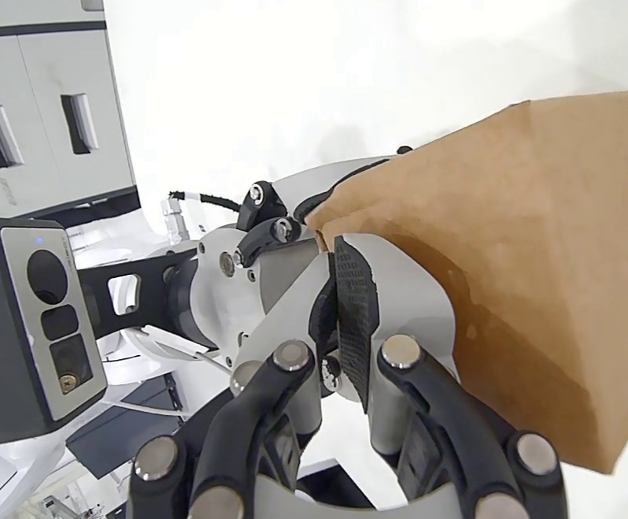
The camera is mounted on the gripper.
Operator: From where the camera is, is pixel (182,57) the more distant one compared to pixel (68,321)? Write 1 for yes and 0 for no.
Robot: 1
Operator: Which is closer to where the photo was taken from, pixel (334,428) or pixel (581,390)? Tell me briefly.
Robot: Closer: pixel (581,390)
Operator: Report the depth value at pixel (43,161). Give it in metres. Round it. Answer in a sentence.
Robot: I'd say 0.79 m.
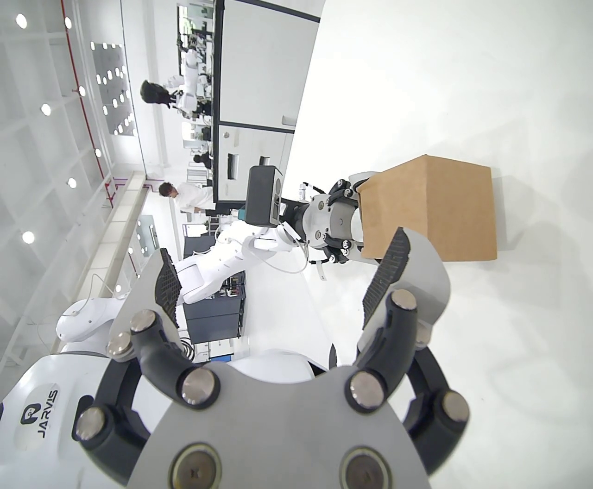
Operator: From where the camera is, is pixel (452,18) the more distant one compared to pixel (134,204)? Write 1 for yes and 0 for no.
Robot: 0
Operator: Which is closer to where the photo was taken from, pixel (478,364) or pixel (110,58)? Tell me briefly.
Robot: Closer: pixel (478,364)
Operator: Report the depth value at pixel (497,237). Give it in metres. Round it. Answer in a sentence.
Robot: I'd say 0.19 m.
